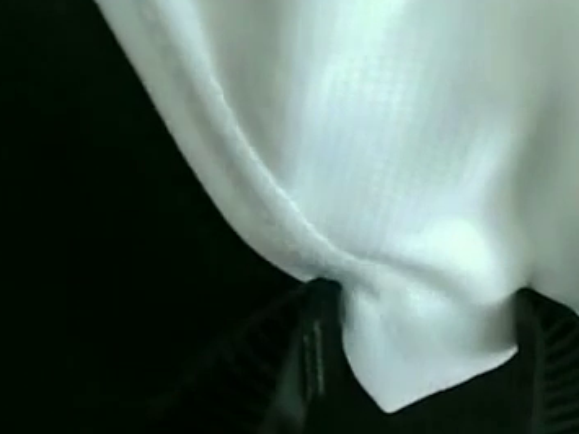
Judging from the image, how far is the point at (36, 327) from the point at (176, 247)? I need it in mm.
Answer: Roughly 33 mm.
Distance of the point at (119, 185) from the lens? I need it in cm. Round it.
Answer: Around 11 cm.
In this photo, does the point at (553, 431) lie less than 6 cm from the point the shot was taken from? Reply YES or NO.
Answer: NO
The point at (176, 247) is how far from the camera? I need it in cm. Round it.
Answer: 12 cm, roughly.
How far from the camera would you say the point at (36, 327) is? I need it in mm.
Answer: 134 mm from the camera.
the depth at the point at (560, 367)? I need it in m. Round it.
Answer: Depth: 0.12 m.
